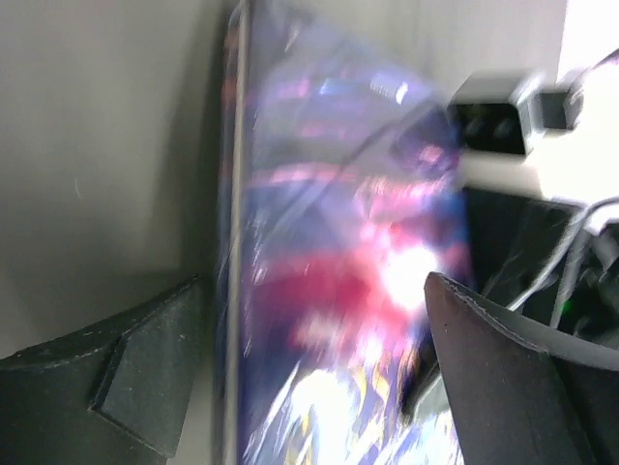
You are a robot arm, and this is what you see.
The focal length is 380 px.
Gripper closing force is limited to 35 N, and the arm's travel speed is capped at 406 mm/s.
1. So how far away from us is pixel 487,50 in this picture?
34 centimetres
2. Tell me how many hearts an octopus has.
An octopus has three hearts.
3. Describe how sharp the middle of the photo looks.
The middle of the photo is very blurry and out of focus.
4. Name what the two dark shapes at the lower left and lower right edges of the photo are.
gripper fingers
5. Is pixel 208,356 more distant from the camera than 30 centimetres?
no
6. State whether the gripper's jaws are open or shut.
open
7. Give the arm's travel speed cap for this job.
406 mm/s
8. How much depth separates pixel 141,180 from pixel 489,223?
8 centimetres
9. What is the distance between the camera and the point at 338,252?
15 centimetres
